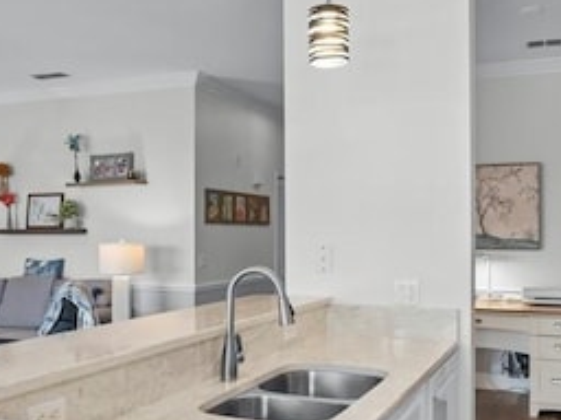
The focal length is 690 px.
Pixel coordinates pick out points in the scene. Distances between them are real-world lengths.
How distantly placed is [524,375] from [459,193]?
3142mm

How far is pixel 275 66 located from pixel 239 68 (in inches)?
13.7

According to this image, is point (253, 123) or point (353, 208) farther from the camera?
point (253, 123)

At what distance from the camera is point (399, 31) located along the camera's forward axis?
3109mm

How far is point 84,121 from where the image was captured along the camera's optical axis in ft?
22.5

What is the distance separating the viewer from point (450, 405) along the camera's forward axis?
2849mm

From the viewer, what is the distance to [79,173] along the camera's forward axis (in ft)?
22.3

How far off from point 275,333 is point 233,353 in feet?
1.59

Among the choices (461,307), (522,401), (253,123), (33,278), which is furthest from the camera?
(253,123)

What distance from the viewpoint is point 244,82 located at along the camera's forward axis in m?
6.62

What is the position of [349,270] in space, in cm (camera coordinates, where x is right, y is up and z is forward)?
(32, -28, 317)

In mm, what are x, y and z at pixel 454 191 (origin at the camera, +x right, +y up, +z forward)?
(752, 76, 2978)

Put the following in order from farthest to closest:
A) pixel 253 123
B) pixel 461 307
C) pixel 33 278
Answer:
pixel 253 123
pixel 33 278
pixel 461 307

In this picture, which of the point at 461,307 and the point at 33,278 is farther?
the point at 33,278

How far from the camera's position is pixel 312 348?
273cm

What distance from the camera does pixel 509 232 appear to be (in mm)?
5501

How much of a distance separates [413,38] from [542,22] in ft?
6.35

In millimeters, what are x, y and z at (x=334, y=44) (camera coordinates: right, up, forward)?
(190, 577, 2458)

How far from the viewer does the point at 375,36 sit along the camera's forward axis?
3159mm

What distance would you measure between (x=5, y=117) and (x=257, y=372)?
19.0ft

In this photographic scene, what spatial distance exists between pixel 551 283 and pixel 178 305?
128 inches

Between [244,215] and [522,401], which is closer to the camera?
[522,401]

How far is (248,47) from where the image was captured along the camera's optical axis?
210 inches
